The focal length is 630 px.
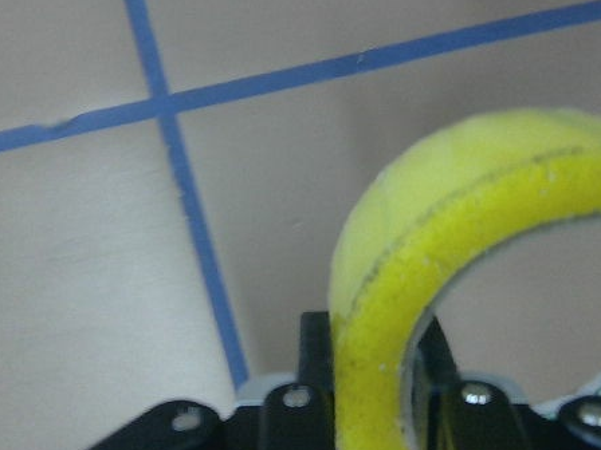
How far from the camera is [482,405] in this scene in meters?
0.111

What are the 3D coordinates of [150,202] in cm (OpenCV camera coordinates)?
(-7.6, -1.1, 32.2)

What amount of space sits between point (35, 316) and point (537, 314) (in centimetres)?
26.4

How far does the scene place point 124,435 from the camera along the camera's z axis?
4.23 inches

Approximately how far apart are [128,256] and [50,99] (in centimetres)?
8.7

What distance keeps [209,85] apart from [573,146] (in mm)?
223

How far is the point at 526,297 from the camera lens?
1.078 ft

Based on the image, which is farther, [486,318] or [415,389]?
[486,318]

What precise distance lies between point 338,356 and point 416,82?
0.678 ft

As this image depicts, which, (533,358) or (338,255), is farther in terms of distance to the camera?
(533,358)

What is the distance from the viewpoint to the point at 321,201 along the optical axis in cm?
32.1

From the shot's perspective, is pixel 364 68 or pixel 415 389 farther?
pixel 364 68

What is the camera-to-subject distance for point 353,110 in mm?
312

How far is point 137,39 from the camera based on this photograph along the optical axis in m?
0.307

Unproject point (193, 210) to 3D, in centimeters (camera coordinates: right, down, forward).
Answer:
(-5.4, -0.7, 32.3)

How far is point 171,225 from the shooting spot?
324 millimetres

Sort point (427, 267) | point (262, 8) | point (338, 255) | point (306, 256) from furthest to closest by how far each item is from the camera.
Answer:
point (306, 256) > point (262, 8) > point (338, 255) > point (427, 267)

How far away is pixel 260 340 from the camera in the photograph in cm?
33.5

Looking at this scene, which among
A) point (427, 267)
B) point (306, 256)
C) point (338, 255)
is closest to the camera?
point (427, 267)

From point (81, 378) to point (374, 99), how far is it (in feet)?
0.698

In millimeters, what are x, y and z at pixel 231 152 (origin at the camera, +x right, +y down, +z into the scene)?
(-35, -37, 317)

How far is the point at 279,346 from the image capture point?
33.5cm

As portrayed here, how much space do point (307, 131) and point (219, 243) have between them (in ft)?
0.240
